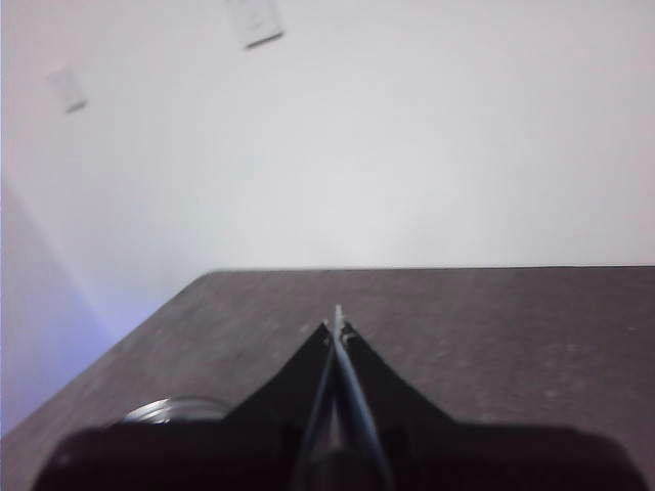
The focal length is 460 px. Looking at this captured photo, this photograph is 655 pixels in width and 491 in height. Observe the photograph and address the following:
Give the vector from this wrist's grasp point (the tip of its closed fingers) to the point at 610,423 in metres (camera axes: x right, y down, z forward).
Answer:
(0.288, 0.163, 0.351)

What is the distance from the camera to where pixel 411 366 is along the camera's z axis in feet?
2.124

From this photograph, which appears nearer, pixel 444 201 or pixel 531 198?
pixel 531 198

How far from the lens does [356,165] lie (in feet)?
2.720

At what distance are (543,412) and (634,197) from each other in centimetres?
34.3

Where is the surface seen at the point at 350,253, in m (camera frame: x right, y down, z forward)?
(0.030, 0.019, 0.937)

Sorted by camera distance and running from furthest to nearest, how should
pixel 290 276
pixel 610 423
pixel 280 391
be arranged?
pixel 290 276 > pixel 610 423 > pixel 280 391

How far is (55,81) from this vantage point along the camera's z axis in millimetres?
1055

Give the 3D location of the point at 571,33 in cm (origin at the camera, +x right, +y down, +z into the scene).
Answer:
(30.1, -27.0, 59.1)

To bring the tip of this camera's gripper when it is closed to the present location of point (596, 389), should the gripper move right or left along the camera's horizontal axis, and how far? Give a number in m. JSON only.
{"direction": "right", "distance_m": 0.296}

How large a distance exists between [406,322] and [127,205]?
805 mm

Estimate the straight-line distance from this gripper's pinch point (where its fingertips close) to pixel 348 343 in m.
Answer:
0.021

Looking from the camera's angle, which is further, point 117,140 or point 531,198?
point 117,140

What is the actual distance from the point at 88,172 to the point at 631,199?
3.841 feet

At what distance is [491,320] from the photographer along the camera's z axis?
26.82 inches

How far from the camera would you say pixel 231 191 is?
99.6cm

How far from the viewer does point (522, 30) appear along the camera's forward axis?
0.614 meters

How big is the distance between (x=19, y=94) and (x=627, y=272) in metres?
1.352

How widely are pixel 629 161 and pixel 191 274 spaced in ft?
3.228

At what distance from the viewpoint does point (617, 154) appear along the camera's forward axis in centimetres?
63.6

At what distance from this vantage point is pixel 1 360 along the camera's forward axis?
133.3 centimetres

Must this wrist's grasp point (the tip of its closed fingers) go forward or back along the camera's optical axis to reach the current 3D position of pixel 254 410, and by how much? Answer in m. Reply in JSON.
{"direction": "back", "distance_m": 0.052}

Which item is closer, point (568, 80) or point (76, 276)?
point (568, 80)

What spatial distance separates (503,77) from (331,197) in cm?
37.0

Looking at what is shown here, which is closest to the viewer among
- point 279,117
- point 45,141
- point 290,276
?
point 279,117

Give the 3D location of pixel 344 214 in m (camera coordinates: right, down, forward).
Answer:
(0.017, -0.058, 0.894)

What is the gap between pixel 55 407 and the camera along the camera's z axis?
82.3 centimetres
